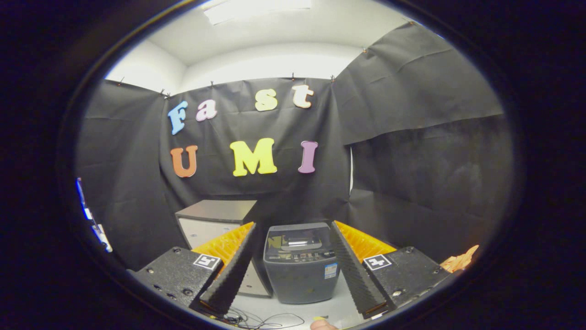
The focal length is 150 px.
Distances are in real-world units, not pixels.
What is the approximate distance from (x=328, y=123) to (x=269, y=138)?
51.1 centimetres

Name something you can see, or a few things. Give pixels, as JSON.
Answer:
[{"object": "square white tag", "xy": [207, 261]}]

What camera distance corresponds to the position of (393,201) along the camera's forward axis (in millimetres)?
704

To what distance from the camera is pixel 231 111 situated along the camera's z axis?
1.11 meters

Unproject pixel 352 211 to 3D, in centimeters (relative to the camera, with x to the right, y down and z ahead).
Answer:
(45.0, 42.1, 109.7)

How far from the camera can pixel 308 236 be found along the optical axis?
2.541 feet

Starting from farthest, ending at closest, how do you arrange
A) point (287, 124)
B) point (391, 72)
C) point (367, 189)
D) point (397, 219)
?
point (287, 124) → point (367, 189) → point (397, 219) → point (391, 72)

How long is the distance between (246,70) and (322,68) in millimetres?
778

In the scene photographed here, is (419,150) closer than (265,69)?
Yes

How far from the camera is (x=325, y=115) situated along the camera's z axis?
1178 millimetres

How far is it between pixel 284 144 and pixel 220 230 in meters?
0.86

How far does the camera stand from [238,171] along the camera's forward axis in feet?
3.68

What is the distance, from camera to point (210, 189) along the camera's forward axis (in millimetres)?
1109

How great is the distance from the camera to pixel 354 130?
95.2cm

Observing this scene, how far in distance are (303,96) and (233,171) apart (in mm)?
950

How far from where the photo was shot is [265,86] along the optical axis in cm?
113.5

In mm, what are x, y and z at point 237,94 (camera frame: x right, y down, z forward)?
(-546, -768, 1118)

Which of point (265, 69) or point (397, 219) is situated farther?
point (265, 69)
